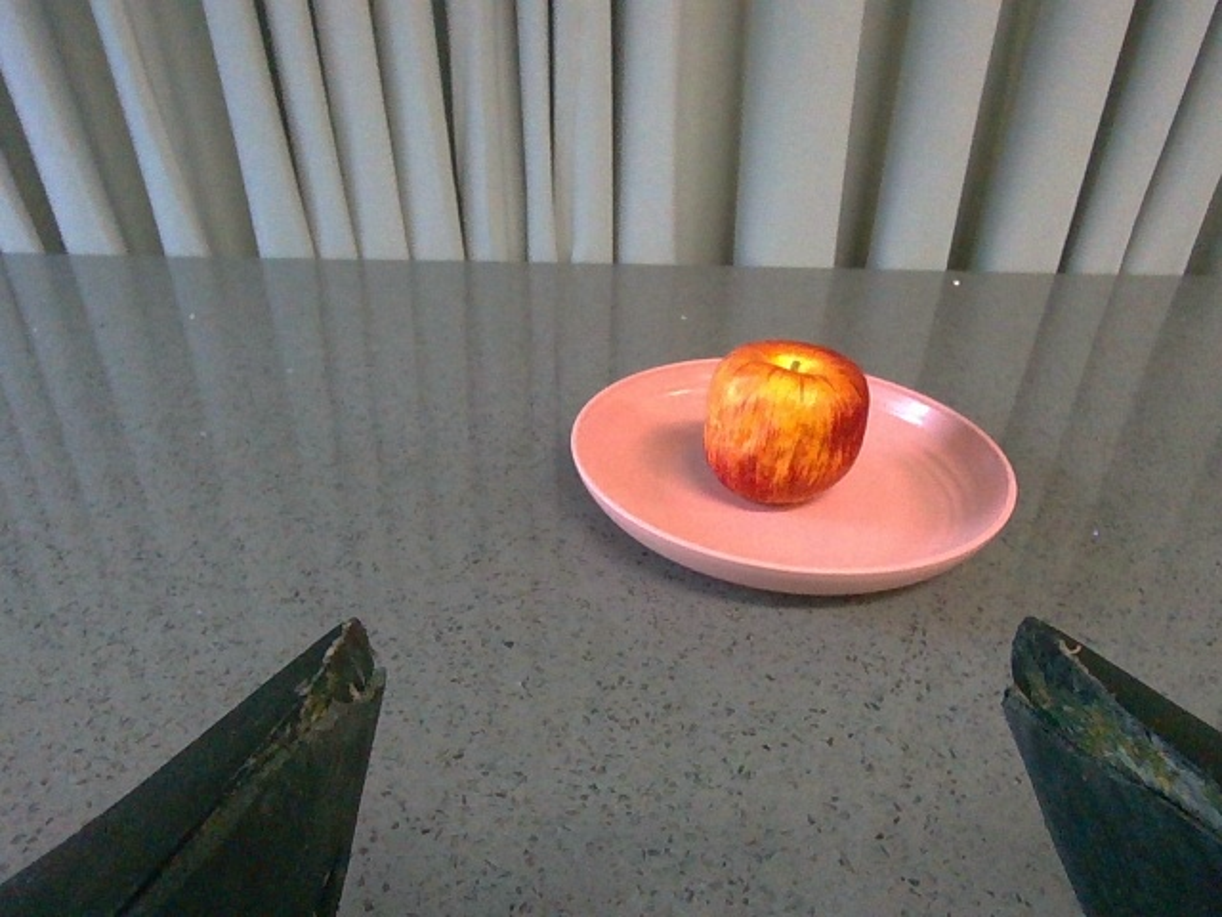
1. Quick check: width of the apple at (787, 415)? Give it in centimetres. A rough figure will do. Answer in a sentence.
The real width of the apple at (787, 415) is roughly 7 centimetres.
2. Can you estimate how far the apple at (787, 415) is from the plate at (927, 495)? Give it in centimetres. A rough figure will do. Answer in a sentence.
The segment joining the plate at (927, 495) and the apple at (787, 415) has a length of 9 centimetres.
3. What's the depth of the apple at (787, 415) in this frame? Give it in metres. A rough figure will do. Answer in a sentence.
The distance from the camera to the apple at (787, 415) is 0.30 metres.
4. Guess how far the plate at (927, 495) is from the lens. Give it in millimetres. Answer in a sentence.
The plate at (927, 495) lies at roughly 349 millimetres from the camera.
